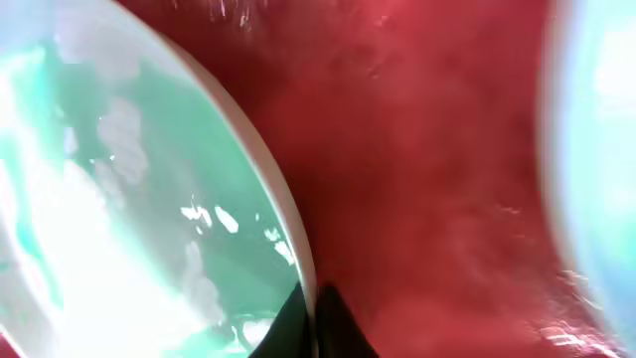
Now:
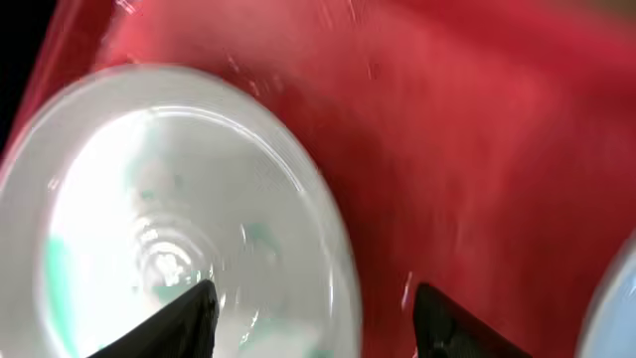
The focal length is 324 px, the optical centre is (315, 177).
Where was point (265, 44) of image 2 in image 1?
out of view
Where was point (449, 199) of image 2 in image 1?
[347, 30]
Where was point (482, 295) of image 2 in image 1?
[432, 144]
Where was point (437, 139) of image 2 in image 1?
out of view
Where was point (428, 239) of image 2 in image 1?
[341, 97]
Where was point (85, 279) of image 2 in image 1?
[52, 277]
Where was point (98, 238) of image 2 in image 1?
[40, 234]
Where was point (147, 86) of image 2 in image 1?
out of view
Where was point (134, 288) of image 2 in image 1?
[91, 271]
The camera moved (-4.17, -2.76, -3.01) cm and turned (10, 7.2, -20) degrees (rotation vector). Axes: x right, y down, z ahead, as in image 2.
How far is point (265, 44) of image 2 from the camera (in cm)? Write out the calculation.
In image 1: out of view, so can't triangulate
Depth by eye ≈ 13.8 cm
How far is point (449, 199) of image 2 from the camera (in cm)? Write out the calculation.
In image 1: (347, 30)
Lens distortion: small
With the camera's turn undone = (347, 30) rotated by (-10, -7.2, 20) degrees = (342, 105)
Parallax in x = 342 - 449 = -107 px
Pixels from centre = 342 - 315 = 27 px
Depth = (focal length × move right - pixels from centre × move ahead) / parallax = (324 × (-4.17) - 27 × (-3.01)) / (-107) = (-1351.08 - (-81.27)) / (-107) = -1269.81 / (-107) = 11.9 cm
